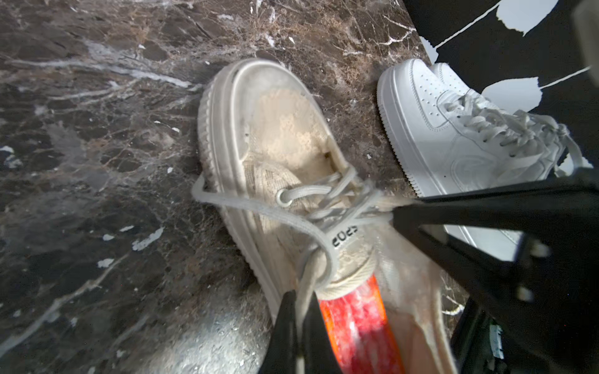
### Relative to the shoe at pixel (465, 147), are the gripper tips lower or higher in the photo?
In the photo, the gripper tips appear lower than the shoe at pixel (465, 147).

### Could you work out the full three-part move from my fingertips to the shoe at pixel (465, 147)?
Along the gripper's own axes, the shoe at pixel (465, 147) is offset from the fingertips by 20.0 cm right, 1.0 cm up and 17.4 cm forward.

